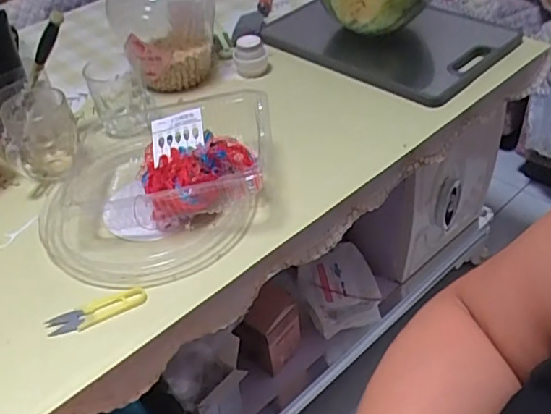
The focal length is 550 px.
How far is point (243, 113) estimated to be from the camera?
26.34 inches

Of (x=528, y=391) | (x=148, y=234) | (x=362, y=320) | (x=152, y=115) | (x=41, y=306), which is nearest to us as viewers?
(x=528, y=391)

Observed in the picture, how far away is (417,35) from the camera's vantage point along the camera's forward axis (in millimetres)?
942

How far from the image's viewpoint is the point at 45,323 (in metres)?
0.522

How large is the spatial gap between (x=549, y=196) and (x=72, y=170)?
45.79 inches

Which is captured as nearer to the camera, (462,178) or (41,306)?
(41,306)

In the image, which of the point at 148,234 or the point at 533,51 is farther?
the point at 533,51

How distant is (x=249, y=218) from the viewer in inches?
23.99

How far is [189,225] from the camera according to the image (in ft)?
1.982

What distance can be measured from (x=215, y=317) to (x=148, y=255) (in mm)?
94

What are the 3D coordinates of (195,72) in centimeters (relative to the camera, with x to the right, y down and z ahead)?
(-12.4, -20.9, 86.0)

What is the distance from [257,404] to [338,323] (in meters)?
0.177

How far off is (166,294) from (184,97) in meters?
0.404

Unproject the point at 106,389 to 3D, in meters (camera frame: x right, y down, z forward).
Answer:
(-0.153, 0.165, 0.499)

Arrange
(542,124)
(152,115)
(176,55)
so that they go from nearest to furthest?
(152,115)
(176,55)
(542,124)

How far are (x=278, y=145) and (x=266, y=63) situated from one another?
24.1 cm

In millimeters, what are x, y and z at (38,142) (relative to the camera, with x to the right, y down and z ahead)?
(-280, -76, 652)

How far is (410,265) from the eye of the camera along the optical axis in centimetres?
95.9

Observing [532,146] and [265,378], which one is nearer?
[265,378]

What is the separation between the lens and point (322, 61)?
938 millimetres

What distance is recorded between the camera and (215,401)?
71.4cm

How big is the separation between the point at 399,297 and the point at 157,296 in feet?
1.793

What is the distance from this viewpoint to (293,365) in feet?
2.876
